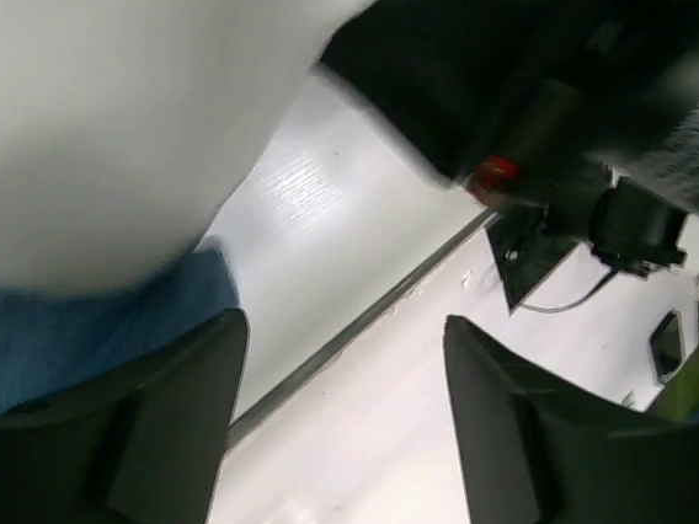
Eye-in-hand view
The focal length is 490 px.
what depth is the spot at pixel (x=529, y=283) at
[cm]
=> 54.6
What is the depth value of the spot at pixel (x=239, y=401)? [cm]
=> 38.5
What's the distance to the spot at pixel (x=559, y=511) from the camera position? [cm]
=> 6.3
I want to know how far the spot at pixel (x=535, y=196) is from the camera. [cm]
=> 14.1
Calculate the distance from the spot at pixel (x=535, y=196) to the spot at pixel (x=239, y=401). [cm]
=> 31.2
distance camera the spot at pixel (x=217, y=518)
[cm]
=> 40.2
